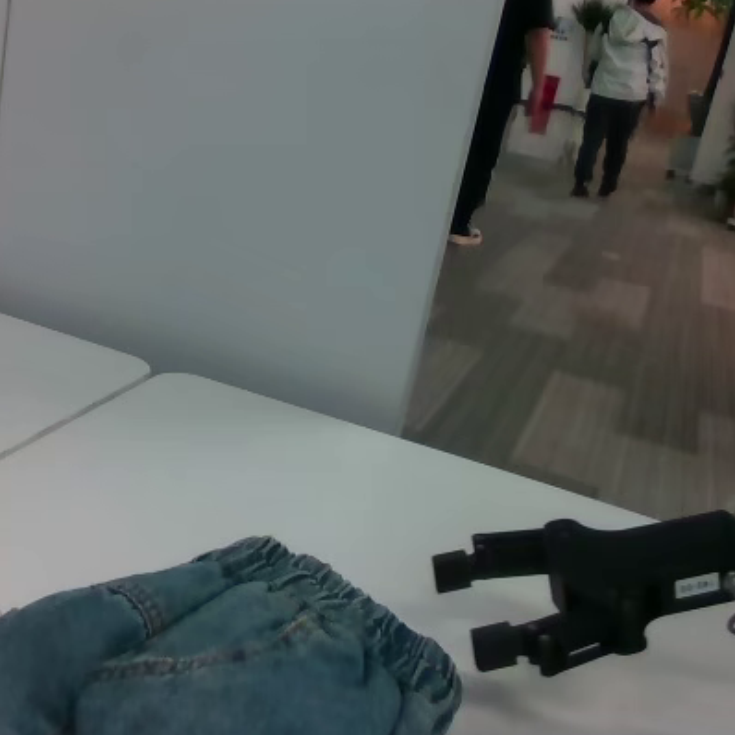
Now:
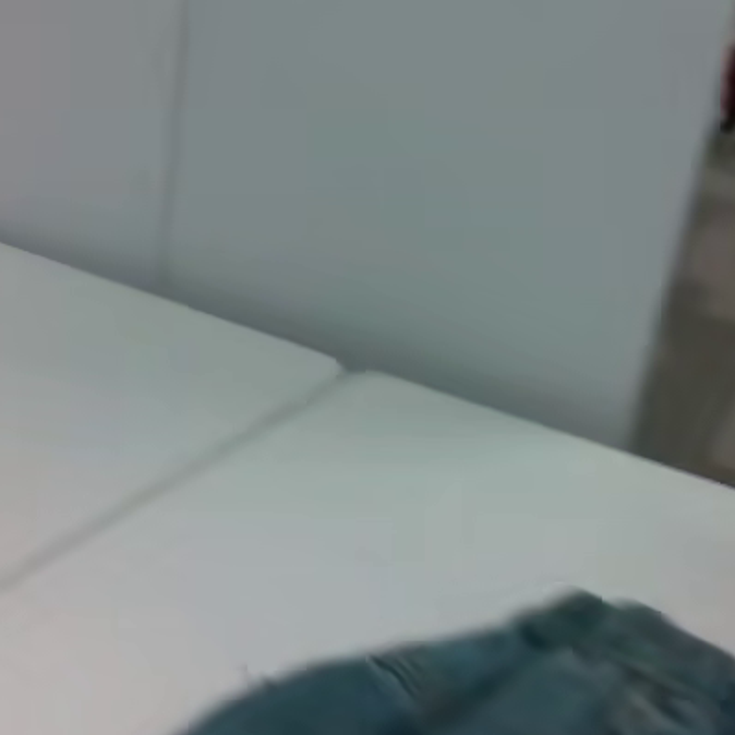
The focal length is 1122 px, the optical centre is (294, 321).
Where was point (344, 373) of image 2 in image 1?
[152, 373]
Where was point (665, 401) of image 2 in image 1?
[474, 406]
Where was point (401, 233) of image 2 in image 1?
[206, 244]
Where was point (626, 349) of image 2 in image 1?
[400, 348]
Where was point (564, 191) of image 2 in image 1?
[346, 209]
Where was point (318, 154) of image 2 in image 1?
[130, 171]
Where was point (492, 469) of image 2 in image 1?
[279, 452]
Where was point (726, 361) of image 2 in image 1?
[531, 368]
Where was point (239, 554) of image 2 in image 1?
[46, 525]
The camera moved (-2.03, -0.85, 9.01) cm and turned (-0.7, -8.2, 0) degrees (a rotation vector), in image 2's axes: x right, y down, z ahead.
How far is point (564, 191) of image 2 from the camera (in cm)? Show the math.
In image 1: (346, 209)
Lens distortion: small
Without the rotation = (346, 209) rotated by (0.7, 8.2, 0) degrees = (509, 193)
Parallax in x = 509 - 564 = -55 px
Pixels from centre = 509 - 294 = 215 px
Depth = (focal length * move right - pixels from centre * move ahead) / parallax = (1122 * (-2.03) - 215 * 9.01) / (-55) = (-2277.66 - 1937.15) / (-55) = -4214.81 / (-55) = 76.6 cm
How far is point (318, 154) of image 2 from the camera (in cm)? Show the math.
In image 1: (130, 171)
Lens distortion: small
Without the rotation = (130, 171) rotated by (0.7, 8.2, 0) degrees = (292, 159)
Parallax in x = 292 - 318 = -26 px
Pixels from centre = 292 - 294 = -2 px
Depth = (focal length * move right - pixels from centre * move ahead) / parallax = (1122 * (-2.03) - (-2) * 9.01) / (-26) = (-2277.66 - (-18.02)) / (-26) = -2259.64 / (-26) = 86.9 cm
